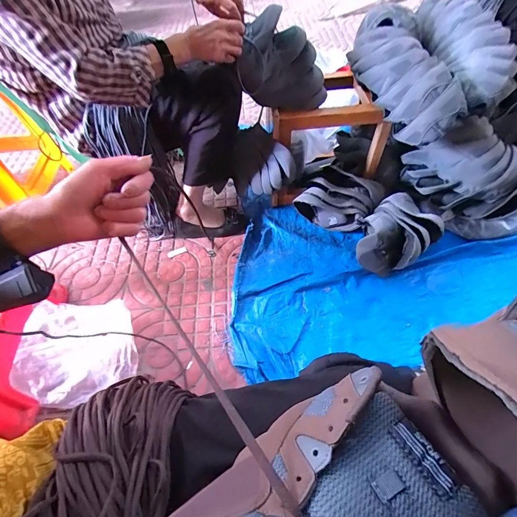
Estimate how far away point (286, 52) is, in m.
0.741
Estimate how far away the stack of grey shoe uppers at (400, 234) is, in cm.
87.3
